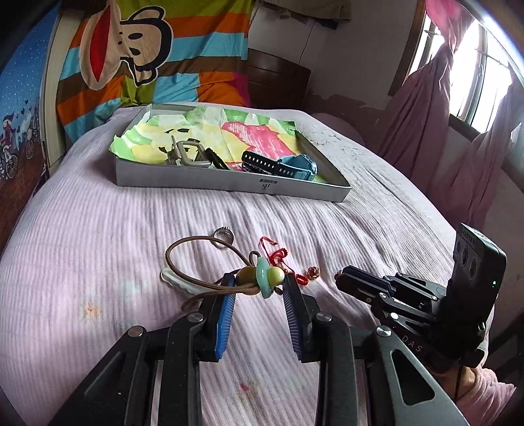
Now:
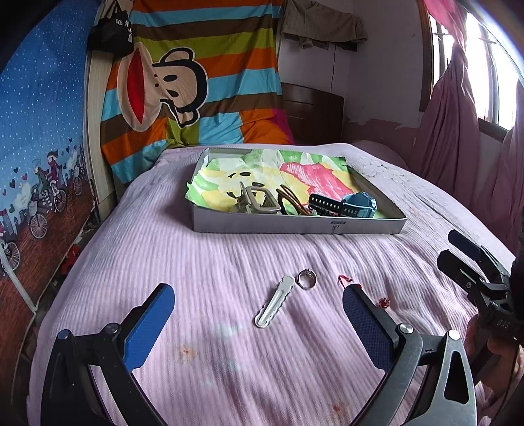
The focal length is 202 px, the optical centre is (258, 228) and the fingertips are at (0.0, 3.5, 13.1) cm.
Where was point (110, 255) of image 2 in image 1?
[35, 212]
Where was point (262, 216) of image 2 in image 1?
[184, 168]
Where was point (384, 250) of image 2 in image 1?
[320, 217]
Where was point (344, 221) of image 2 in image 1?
[275, 180]
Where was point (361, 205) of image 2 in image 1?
[299, 167]
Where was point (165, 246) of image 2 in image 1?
[83, 199]
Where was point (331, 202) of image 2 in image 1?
[265, 161]
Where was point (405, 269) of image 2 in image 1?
[342, 239]
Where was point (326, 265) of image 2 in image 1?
[247, 225]
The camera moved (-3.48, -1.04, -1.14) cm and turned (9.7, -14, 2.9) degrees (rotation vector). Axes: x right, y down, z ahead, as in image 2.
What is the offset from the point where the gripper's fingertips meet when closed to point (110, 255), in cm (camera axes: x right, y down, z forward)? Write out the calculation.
In image 1: (35, 212)
Lens distortion: too large to triangulate
Depth: about 15.3 cm
Right of the camera: about -14.2 cm
Down from the camera: about 2.6 cm
Offset = (right, down, depth) - fingertips = (-14.2, 2.6, 15.3) - (0.0, 3.5, 13.1) = (-14.2, -0.9, 2.2) cm
Is that point where the fingertips would close? no
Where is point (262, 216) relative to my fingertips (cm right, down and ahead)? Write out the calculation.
In image 1: (184, 168)
Lens distortion: too large to triangulate
Depth: about 22.5 cm
Right of the camera = (x - centre x) * depth / focal length = (262 - 258) * 22.5 / 202 = 0.4 cm
Down from the camera = (y - centre y) * depth / focal length = (216 - 228) * 22.5 / 202 = -1.3 cm
Offset = (right, down, depth) - fingertips = (0.4, -1.3, 22.5) - (0.0, 3.5, 13.1) = (0.4, -4.8, 9.4) cm
Is that point where the fingertips would close? no
